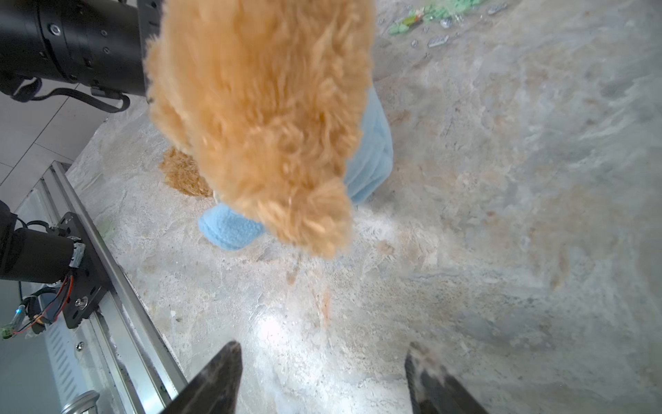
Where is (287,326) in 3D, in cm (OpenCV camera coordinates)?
(-2.8, 8.6, 20.8)

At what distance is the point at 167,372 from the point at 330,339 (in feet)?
0.589

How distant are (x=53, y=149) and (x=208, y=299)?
1.859ft

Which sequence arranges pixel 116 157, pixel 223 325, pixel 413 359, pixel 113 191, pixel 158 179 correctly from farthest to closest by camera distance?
pixel 116 157 → pixel 113 191 → pixel 158 179 → pixel 223 325 → pixel 413 359

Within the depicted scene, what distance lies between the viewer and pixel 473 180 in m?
0.189

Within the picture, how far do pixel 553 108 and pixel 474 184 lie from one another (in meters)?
0.081

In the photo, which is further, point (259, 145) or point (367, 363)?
point (367, 363)

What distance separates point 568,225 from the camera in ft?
0.520

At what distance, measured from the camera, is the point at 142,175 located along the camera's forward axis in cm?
37.0

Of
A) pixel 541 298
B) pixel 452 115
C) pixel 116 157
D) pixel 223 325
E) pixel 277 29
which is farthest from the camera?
pixel 116 157

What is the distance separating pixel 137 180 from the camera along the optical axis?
37.0 centimetres

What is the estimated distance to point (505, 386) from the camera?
0.477ft

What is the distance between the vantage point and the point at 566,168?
169 mm

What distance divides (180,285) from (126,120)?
37.3 cm

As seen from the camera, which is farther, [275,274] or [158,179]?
[158,179]

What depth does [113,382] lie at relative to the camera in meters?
0.259

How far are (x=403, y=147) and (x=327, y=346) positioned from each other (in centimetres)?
17.9

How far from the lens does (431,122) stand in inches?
8.55

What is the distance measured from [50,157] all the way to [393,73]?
70.7 centimetres

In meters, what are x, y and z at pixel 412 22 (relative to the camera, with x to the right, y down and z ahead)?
(0.103, -0.208, 0.258)

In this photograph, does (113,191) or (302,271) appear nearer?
(302,271)

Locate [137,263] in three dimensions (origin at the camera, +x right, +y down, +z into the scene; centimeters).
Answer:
(-24.1, 4.9, 30.9)

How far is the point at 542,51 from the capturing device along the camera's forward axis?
0.658 feet
